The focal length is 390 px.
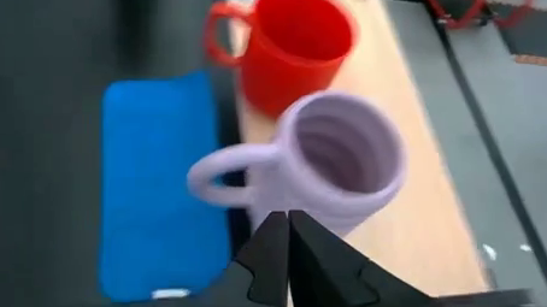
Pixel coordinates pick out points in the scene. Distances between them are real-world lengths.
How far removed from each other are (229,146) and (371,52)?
8.25 inches

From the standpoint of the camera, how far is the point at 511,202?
1.68m

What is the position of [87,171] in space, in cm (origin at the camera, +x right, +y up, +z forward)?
(-22.1, -2.1, 45.0)

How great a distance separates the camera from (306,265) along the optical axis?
82mm

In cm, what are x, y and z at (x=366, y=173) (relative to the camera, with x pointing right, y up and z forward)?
(6.4, -1.4, 27.5)

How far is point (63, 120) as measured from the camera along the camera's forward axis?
47.2 cm

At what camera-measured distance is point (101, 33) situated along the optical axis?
553 millimetres

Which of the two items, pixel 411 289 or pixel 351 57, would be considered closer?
pixel 411 289

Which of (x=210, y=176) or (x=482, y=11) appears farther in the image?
(x=482, y=11)

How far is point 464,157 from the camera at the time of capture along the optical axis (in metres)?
1.74

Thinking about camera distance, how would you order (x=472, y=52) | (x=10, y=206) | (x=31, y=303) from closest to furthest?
(x=31, y=303)
(x=10, y=206)
(x=472, y=52)

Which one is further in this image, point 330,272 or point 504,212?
point 504,212

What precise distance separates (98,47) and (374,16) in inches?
14.72

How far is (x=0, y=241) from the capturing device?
0.39 m

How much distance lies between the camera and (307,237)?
8.6 cm

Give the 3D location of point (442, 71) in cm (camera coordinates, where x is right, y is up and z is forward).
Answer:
(83.5, 40.5, 199.9)

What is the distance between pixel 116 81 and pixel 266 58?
30.4 centimetres

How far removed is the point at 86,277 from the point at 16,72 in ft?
0.95

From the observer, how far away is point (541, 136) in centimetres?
192.8

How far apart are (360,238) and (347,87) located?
165 mm

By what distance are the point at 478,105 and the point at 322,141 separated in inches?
75.13

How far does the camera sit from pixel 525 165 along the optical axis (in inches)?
71.15

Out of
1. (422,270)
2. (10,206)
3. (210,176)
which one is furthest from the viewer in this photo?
(10,206)
